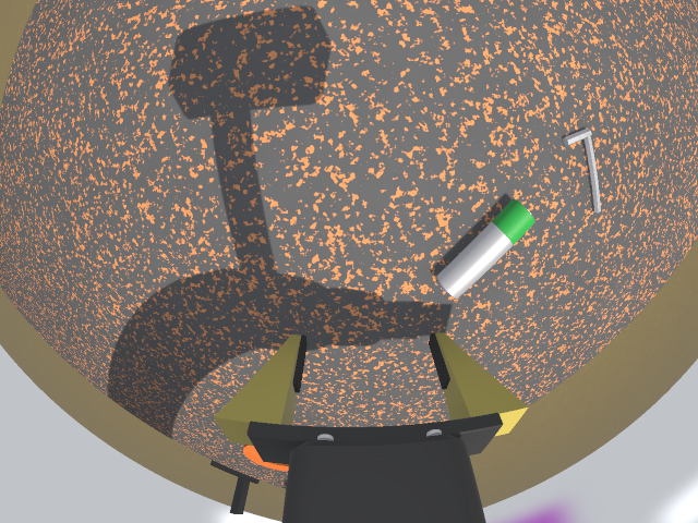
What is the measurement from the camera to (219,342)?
15.5 centimetres

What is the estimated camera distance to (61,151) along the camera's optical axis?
0.319ft

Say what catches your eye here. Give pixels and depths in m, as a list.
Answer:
- battery (485, 248): 0.109 m
- hex key (591, 162): 0.096 m

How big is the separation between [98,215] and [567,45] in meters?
0.255

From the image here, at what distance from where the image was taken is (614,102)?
83mm

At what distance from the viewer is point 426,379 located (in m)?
0.167

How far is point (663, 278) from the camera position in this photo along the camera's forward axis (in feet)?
0.426

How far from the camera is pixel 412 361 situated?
6.22 inches

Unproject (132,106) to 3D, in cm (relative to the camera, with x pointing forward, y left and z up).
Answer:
(9.2, 10.1, 7.2)

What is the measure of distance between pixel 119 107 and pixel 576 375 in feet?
6.559

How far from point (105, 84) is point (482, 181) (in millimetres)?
187

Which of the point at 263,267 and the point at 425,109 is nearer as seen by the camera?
the point at 425,109

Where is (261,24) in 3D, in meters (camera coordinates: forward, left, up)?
(0.080, 0.034, 0.092)

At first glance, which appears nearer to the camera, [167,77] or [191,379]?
[167,77]

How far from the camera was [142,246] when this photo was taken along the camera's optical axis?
126 mm

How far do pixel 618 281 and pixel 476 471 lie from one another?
2.641 meters

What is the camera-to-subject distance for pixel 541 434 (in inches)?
61.73
